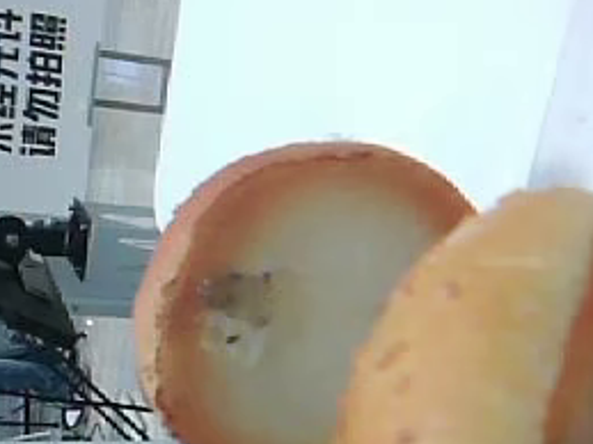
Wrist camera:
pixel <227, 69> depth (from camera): 574 mm
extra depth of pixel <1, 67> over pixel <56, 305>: 1404 mm
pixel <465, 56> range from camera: 353 mm
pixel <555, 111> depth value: 250 mm
